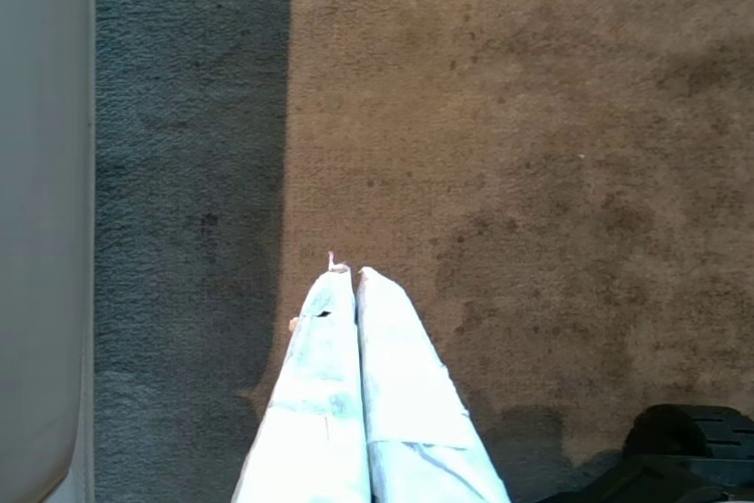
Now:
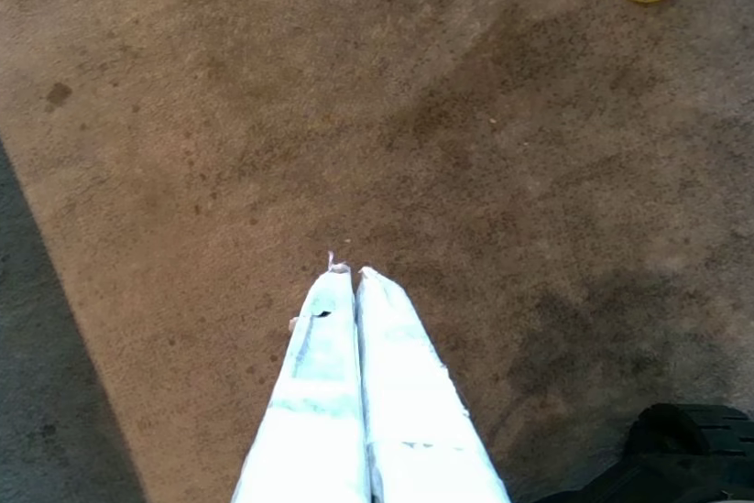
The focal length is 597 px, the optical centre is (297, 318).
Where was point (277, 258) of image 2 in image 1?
[507, 144]
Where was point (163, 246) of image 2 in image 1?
[404, 86]
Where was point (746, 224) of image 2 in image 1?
out of view
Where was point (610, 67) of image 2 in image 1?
out of view
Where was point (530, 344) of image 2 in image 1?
[703, 327]
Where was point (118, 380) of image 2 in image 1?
[301, 199]
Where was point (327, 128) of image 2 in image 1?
[611, 40]
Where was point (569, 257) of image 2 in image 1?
out of view
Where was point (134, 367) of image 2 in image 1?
[322, 192]
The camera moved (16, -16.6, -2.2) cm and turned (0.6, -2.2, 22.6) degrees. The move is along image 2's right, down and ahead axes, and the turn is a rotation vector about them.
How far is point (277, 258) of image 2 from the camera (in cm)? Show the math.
Same point in image 1: (507, 144)
Lens distortion: small
With the camera's turn undone = (507, 144) rotated by (-0.6, 2.2, -22.6) degrees = (449, 76)
Parallax in y = 76 - 258 = -182 px
Pixels from centre = 76 - 318 = -242 px
Depth = (focal length * move down - pixels from centre * move ahead) / parallax = (597 * (-16.6) - (-242) * (-2.2)) / (-182) = (-9910.2 - 532.4) / (-182) = -10442.6 / (-182) = 57.4 cm
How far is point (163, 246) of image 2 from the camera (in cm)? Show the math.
Same point in image 1: (404, 86)
Lens distortion: small
With the camera's turn undone = (404, 86) rotated by (-0.6, 2.2, -22.6) degrees = (330, 64)
Parallax in y = 64 - 246 = -182 px
Pixels from centre = 64 - 318 = -254 px
Depth = (focal length * move down - pixels from centre * move ahead) / parallax = (597 * (-16.6) - (-254) * (-2.2)) / (-182) = (-9910.2 - 558.8) / (-182) = -10469 / (-182) = 57.5 cm
